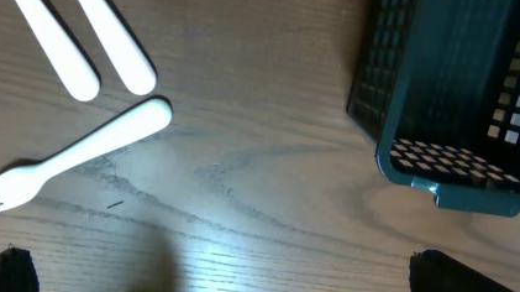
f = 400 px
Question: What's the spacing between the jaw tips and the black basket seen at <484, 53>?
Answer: about 12 in

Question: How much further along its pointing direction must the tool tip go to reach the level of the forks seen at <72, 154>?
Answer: about 7 in

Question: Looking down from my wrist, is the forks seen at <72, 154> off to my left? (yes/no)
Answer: yes

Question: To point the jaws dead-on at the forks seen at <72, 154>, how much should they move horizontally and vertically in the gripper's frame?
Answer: 4 in left and 3 in down

